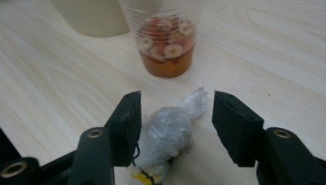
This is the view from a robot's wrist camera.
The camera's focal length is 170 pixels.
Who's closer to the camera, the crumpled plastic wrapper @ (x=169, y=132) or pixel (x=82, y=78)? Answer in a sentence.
The crumpled plastic wrapper @ (x=169, y=132) and pixel (x=82, y=78) differ in depth, and the closer of them is the crumpled plastic wrapper @ (x=169, y=132).
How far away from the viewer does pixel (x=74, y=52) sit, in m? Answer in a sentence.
Pixel (x=74, y=52) is at a depth of 0.187 m.
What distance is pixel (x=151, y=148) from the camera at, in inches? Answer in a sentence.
Looking through the camera, pixel (x=151, y=148) is about 4.3 in away.
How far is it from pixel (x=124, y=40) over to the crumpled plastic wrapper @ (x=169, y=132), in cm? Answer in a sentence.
The real-world distance between pixel (x=124, y=40) and the crumpled plastic wrapper @ (x=169, y=132) is approximately 12.6 cm.
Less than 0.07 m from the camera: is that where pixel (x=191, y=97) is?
No.
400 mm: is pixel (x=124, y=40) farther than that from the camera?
No.
